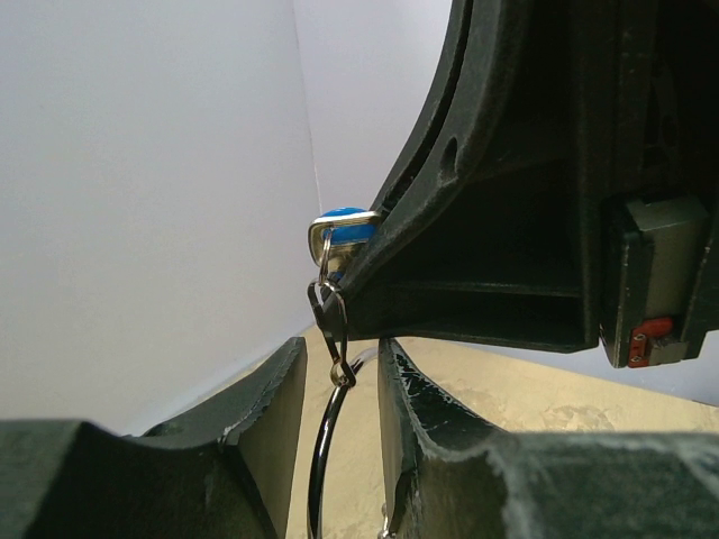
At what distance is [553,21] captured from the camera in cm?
6.5

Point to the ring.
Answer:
[320, 449]

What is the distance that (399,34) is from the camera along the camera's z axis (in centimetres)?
67.3

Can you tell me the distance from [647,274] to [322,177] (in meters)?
0.820

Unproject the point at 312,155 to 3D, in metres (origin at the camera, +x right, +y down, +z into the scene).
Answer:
(-0.103, -0.232, 0.859)

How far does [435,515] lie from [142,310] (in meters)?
0.654

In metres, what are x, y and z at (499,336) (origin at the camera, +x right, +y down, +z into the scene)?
(0.038, 0.018, 0.123)

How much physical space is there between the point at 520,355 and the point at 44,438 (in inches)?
29.27

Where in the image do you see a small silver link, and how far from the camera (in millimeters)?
[331,323], 136 millimeters

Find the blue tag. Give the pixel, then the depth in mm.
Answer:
(343, 220), 123 mm

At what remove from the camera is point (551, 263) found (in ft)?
0.351

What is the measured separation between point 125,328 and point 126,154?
23.7cm

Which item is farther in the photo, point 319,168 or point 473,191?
point 319,168

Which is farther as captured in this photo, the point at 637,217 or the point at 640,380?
the point at 640,380

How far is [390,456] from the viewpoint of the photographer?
93mm

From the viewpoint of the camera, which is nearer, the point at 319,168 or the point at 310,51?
the point at 310,51

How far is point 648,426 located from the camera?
539 mm

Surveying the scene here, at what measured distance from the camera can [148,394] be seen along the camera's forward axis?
2.110ft

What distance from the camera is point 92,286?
56.4 cm

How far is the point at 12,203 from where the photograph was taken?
486 mm
